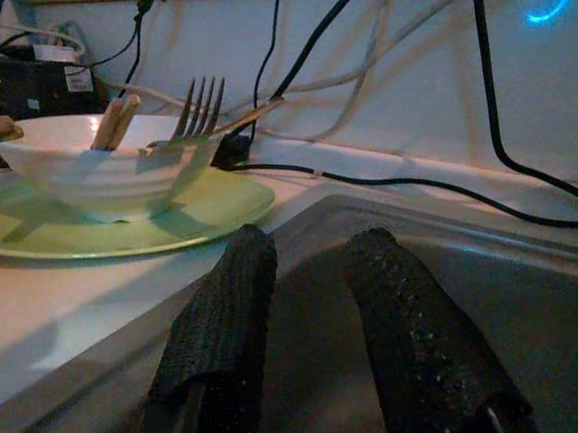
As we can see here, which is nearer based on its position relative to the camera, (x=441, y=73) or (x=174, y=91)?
(x=441, y=73)

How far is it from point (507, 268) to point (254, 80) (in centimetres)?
32.8

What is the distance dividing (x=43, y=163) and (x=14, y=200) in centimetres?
10.7

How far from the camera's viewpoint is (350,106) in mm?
386

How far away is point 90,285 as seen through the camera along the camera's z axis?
8.19 inches

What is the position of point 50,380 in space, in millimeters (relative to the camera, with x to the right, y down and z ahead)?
(-95, 68, 146)

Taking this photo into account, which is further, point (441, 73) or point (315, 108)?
point (315, 108)

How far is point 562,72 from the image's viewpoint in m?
0.289

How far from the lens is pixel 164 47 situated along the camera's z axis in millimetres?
491

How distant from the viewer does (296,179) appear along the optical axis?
410 millimetres

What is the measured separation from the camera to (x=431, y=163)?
0.365 meters

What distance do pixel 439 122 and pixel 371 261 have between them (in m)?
0.308

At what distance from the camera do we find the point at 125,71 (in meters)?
0.541

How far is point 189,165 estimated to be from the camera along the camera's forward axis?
0.251 m

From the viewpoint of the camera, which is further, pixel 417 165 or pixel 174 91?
pixel 174 91

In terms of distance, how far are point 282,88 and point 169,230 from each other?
180 mm

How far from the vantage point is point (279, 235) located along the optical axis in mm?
279

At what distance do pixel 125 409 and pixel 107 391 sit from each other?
0.036 feet

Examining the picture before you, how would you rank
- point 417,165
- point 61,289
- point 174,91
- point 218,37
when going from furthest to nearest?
point 174,91 > point 218,37 > point 417,165 > point 61,289

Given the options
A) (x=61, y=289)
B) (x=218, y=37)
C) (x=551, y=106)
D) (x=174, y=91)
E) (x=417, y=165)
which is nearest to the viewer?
(x=61, y=289)

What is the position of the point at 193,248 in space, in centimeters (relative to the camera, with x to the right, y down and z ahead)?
(-6.5, 2.5, 25.3)

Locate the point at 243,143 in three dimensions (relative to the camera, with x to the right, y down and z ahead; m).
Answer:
(-0.053, -0.083, 0.436)

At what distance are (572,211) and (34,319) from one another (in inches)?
15.49
